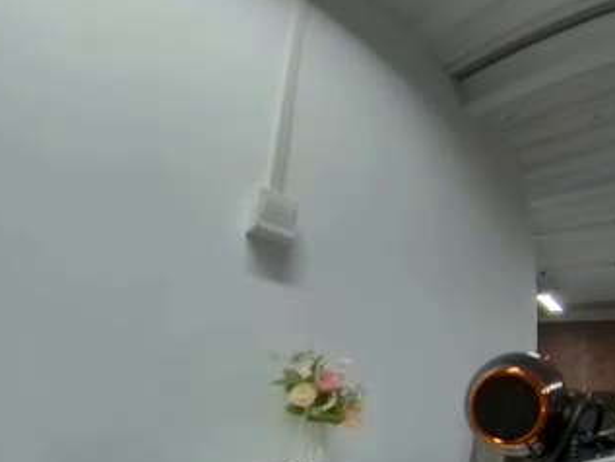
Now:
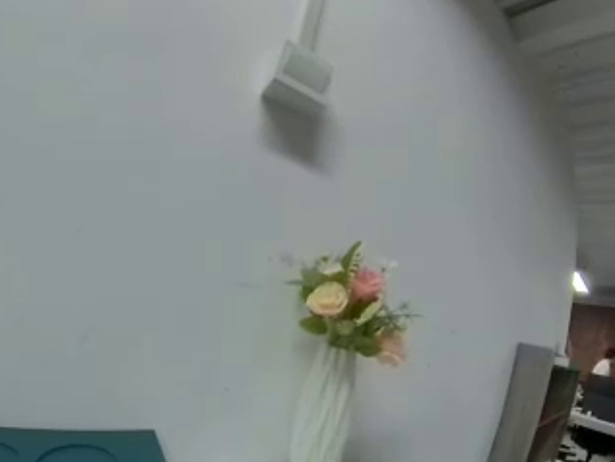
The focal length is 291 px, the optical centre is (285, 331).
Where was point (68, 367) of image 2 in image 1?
[123, 450]
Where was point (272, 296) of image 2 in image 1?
[262, 388]
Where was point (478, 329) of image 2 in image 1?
[437, 381]
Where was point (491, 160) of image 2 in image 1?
[440, 234]
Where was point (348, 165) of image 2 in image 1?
[315, 276]
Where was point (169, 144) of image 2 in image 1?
[183, 284]
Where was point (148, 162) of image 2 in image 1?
[170, 299]
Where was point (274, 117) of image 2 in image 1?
[254, 247]
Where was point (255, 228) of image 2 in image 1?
[248, 338]
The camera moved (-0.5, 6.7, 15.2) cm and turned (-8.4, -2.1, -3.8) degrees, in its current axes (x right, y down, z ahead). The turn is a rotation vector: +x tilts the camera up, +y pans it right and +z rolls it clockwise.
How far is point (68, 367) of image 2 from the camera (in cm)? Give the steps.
Same point in image 1: (123, 450)
Lens distortion: too large to triangulate
Estimated depth ≈ 28.2 cm
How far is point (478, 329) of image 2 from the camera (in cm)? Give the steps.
Same point in image 1: (437, 381)
Lens distortion: too large to triangulate
Estimated depth ≈ 66.5 cm
